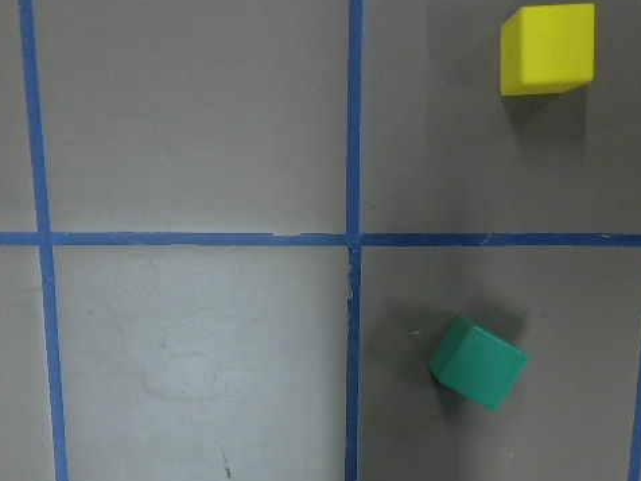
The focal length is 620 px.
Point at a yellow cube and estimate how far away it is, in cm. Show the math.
Location: (546, 41)
Edges: (501, 49), (594, 49)
Span in pixels = 594 - 501 = 93 px
True span ≈ 6.3 cm
Distance = focal length * true span / span in pixels = 620 * 6.3 / 93 = 42.0 cm
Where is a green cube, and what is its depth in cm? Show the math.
Location: (474, 361)
Edges: (441, 344), (512, 385)
Span in pixels = sqrt((512 - 441)^2 + (385 - 344)^2) = 82 px
True span ≈ 6.1 cm
Distance = focal length * true span / span in pixels = 620 * 6.1 / 82 = 46.1 cm
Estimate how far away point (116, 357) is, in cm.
50.1
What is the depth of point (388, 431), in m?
0.52
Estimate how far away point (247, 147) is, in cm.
47.2
